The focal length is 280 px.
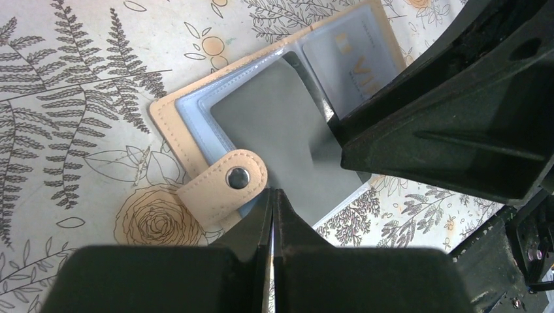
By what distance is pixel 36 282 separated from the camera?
11.0cm

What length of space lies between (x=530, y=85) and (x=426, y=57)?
48 millimetres

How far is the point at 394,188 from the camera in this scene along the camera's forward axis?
8.46 inches

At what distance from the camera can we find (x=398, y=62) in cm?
19.7

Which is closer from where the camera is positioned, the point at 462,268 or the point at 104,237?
the point at 104,237

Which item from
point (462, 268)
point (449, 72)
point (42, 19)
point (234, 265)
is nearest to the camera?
point (234, 265)

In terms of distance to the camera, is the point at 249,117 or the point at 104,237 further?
the point at 249,117

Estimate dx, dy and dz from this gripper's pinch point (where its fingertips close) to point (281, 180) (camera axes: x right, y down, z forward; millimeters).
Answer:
(4, -7, 6)

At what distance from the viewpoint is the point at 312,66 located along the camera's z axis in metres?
0.164

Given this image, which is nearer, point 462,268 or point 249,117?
point 249,117

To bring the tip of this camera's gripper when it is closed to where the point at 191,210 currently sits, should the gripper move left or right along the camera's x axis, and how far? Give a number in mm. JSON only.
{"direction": "left", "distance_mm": 39}

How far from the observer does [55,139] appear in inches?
4.62

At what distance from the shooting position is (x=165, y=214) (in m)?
0.135

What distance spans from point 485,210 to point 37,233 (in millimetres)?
343

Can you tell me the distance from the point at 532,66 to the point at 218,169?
13.0cm

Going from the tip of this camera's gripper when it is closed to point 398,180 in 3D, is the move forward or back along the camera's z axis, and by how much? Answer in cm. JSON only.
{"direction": "forward", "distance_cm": 6.8}

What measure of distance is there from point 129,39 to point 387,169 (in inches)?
5.54

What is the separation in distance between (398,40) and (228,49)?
0.506ft

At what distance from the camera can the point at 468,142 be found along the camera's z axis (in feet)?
0.391

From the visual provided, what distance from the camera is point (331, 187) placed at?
168mm

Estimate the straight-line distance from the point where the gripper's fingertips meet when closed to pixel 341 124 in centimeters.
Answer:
5.5

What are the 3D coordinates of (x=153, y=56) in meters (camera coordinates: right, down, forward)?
(-0.063, -0.052, 0.140)

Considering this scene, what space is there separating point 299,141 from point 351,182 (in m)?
0.046

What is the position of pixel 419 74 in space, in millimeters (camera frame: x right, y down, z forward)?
(72, -44, 144)

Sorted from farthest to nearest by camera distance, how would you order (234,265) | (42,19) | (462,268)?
(462,268) → (42,19) → (234,265)

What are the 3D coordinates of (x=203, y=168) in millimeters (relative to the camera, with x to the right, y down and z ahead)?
(-38, 5, 144)

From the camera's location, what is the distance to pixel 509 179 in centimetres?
12.4
